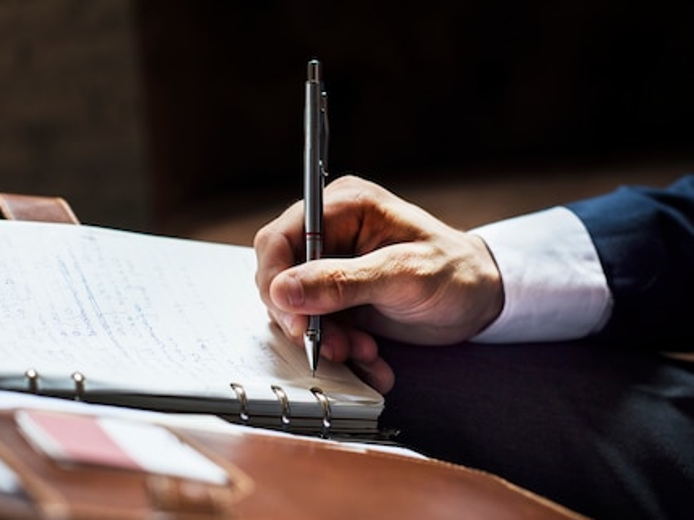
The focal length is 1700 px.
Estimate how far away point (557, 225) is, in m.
0.83
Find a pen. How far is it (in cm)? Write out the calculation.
Location: (313, 189)
Opposite edges: (313, 60), (313, 373)
Span in pixels = 373 - 60 = 313 px
Actual span ~ 13.6 cm
Distance = focal length * actual span / span in pixels = 1700 * 13.6 / 313 = 73.9 cm
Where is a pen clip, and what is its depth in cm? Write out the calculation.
Location: (323, 131)
Opposite edges: (323, 84), (325, 176)
Span in pixels = sqrt((325 - 323)**2 + (176 - 84)**2) = 92 px
Actual span ~ 4.2 cm
Distance = focal length * actual span / span in pixels = 1700 * 4.2 / 92 = 77.6 cm
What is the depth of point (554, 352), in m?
0.81
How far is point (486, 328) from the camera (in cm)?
79.3
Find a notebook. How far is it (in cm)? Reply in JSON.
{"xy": [91, 322], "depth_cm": 70.0}
